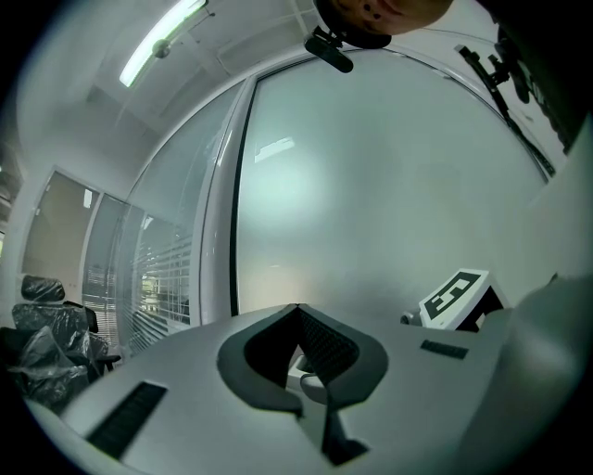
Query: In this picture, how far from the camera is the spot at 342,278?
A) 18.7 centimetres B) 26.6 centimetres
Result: A
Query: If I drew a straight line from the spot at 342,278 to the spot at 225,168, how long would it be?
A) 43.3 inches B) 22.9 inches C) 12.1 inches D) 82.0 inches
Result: C
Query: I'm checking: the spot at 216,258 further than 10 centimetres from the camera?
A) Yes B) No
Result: A
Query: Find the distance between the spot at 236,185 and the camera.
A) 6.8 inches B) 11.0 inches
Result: B
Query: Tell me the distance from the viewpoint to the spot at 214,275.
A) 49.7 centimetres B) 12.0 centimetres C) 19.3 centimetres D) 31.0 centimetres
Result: C
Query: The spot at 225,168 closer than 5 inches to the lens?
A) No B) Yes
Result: A
